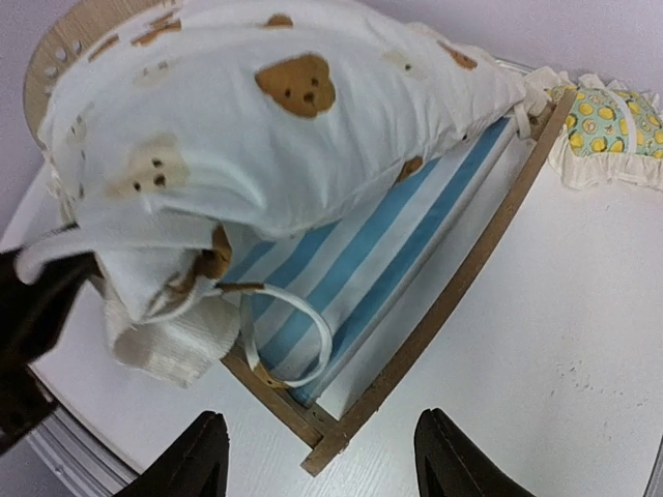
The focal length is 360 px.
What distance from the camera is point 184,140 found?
127 mm

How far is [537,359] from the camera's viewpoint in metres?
0.305

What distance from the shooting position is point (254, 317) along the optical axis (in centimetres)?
28.5

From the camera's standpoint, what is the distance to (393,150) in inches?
7.73

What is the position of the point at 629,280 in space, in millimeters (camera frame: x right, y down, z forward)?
(357, 36, 310)

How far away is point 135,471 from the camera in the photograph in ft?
1.053

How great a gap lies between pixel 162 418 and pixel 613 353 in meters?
0.508

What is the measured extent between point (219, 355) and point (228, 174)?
0.323 feet

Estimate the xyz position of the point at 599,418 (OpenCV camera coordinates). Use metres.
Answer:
(0.286, 0.177, 0.264)

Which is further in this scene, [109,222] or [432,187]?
[432,187]

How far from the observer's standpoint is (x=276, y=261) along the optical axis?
1.029 feet

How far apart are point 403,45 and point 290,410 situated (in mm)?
252

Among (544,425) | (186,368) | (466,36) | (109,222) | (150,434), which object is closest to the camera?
(109,222)

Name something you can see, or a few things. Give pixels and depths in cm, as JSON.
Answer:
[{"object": "small lemon-print pillow", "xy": [611, 124], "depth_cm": 32.3}]

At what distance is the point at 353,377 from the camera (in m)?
0.334

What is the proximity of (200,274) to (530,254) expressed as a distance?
352 millimetres

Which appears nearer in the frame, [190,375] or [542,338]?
[190,375]

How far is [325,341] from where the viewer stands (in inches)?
9.79
